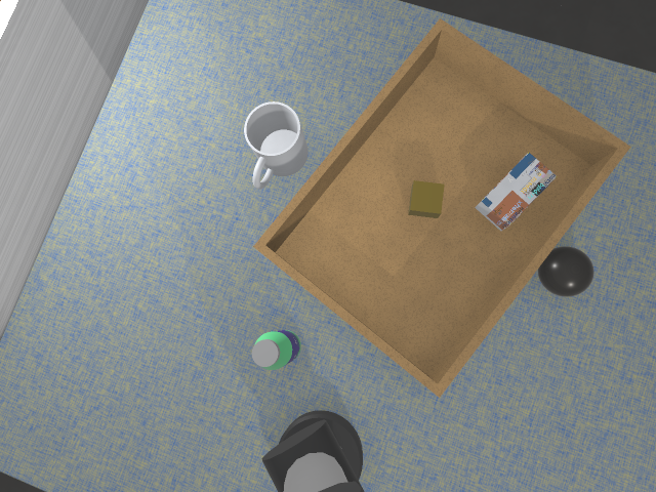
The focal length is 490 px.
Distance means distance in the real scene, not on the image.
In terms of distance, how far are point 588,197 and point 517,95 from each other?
0.17 metres

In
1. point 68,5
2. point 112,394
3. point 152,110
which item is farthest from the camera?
point 152,110

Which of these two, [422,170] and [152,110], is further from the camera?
[152,110]

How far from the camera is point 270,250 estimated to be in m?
0.64

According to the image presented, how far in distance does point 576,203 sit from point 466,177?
0.15m

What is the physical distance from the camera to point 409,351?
2.225 feet

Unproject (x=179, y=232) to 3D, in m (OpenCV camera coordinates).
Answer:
(-0.220, -0.021, 0.730)

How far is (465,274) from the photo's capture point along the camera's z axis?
2.257 ft

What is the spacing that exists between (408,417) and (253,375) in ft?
0.72

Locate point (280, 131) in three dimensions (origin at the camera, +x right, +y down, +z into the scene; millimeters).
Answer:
(-71, -171, 737)

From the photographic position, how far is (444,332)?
679 millimetres

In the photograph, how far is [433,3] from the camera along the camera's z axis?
1473mm

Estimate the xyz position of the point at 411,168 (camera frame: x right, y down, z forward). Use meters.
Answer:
(0.122, -0.113, 0.716)

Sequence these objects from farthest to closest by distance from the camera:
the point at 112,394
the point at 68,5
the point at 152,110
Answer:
the point at 152,110 > the point at 112,394 > the point at 68,5

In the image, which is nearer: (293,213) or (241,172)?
(293,213)

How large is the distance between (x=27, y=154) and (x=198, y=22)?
12.86 inches

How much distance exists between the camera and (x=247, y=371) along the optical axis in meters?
0.69

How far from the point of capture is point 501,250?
689mm

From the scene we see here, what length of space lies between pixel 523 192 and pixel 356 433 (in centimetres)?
39.1

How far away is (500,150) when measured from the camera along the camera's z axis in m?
0.71

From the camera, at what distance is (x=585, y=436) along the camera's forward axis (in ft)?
2.13

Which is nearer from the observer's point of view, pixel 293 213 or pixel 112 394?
pixel 293 213

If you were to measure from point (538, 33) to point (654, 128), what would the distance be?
0.88 meters
